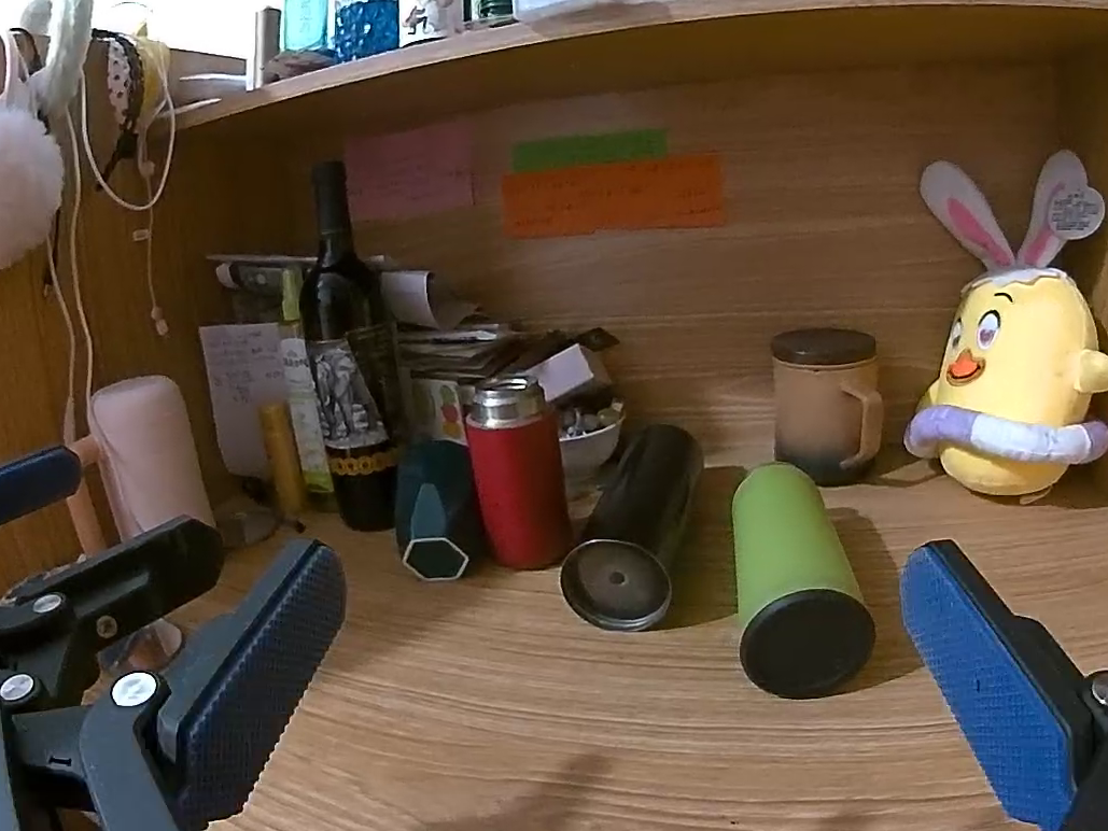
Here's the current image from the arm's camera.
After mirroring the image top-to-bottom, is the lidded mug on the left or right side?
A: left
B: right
B
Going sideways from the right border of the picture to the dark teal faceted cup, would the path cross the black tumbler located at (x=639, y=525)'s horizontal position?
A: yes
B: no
A
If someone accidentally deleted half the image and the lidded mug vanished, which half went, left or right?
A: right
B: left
A
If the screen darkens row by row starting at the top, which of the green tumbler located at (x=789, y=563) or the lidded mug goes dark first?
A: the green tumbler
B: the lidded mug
B
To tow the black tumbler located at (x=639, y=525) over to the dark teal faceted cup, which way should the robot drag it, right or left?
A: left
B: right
A
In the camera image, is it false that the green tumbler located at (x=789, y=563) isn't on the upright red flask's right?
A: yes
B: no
A
